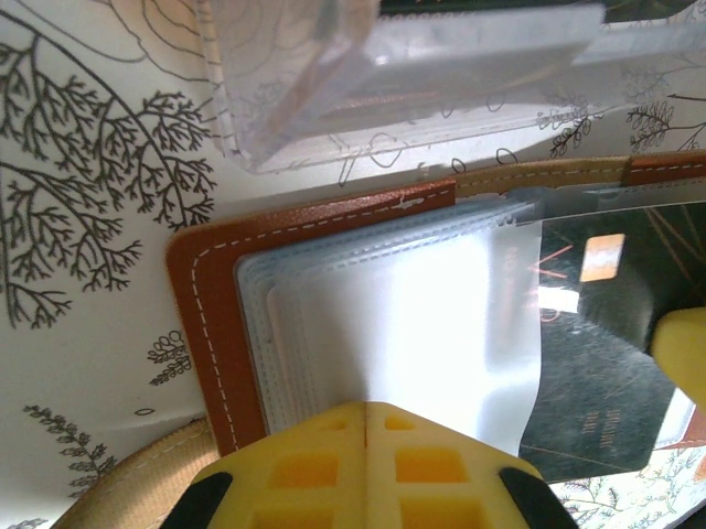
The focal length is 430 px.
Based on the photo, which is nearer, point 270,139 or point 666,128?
point 270,139

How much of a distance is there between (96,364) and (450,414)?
0.260 ft

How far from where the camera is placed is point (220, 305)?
7.6 centimetres

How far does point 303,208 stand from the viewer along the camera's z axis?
0.078 m

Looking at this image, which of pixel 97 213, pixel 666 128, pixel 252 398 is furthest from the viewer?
pixel 666 128

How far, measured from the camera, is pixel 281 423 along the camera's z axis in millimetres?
90

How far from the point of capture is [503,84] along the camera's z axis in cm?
8.8

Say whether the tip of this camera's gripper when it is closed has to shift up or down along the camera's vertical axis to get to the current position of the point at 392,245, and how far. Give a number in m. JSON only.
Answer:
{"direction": "up", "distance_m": 0.038}

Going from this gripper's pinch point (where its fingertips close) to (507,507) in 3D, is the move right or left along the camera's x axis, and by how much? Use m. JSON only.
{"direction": "right", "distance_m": 0.018}

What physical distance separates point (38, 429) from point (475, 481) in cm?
7.5

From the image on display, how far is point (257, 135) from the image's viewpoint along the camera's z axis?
0.071 metres

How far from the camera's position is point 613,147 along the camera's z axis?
11.0 centimetres

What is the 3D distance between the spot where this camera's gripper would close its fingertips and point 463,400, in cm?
2.8

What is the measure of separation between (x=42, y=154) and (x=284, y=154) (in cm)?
3.5

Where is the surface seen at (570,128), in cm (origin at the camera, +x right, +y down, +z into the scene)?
(5.1, -3.2, 10.1)

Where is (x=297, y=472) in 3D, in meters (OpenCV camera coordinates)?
(-0.010, 0.035, 0.072)

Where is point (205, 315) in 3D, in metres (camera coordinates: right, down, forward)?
(-0.027, 0.009, 0.076)

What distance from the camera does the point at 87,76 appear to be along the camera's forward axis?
0.058 metres

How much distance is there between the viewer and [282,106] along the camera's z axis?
2.80 inches

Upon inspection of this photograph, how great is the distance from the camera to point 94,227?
66 millimetres

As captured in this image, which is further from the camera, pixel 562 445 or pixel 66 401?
pixel 562 445

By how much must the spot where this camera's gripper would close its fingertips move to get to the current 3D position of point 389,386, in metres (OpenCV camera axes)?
(0.006, -0.008, 0.001)

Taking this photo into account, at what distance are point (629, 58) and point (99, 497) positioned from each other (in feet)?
0.489

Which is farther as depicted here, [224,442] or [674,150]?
[674,150]

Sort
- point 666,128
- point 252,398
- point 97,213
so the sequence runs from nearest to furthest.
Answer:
point 97,213 < point 252,398 < point 666,128

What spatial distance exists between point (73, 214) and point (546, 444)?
5.19 inches
